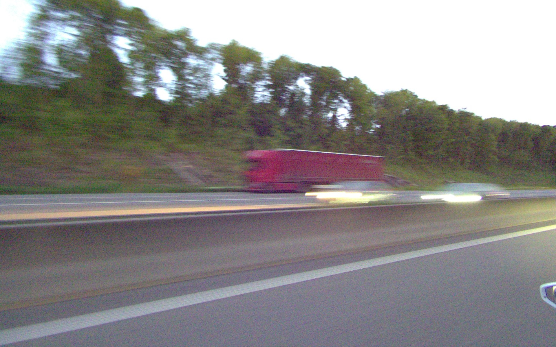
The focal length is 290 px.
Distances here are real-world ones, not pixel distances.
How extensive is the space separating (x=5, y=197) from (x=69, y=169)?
687 inches

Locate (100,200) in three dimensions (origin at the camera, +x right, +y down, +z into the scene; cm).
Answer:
(-1059, 140, 1680)

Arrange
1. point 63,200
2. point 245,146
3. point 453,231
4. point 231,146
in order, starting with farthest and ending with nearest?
point 245,146, point 231,146, point 63,200, point 453,231

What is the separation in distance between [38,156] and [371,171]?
126 ft

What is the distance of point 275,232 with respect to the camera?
4848 millimetres

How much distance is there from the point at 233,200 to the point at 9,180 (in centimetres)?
2543

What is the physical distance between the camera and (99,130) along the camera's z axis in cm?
3969

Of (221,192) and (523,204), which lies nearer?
(523,204)

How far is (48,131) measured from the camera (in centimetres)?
3792

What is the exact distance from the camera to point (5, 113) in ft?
120

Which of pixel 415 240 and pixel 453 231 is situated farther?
pixel 453 231

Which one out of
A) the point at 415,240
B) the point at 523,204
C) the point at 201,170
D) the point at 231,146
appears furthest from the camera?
the point at 231,146

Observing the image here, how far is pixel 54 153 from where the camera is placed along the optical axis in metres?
34.6

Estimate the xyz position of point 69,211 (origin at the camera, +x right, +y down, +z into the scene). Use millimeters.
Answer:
(-8816, 1454, 11931)

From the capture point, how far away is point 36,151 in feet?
109

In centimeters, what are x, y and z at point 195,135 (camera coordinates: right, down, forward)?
(-1510, -686, 5050)

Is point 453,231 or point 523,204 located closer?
point 453,231

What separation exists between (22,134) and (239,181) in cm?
2593

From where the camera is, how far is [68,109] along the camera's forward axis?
43438 millimetres

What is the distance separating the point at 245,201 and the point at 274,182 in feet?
28.5

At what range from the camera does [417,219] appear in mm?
6895

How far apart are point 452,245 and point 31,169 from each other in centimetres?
3907

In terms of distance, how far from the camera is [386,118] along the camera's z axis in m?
79.8
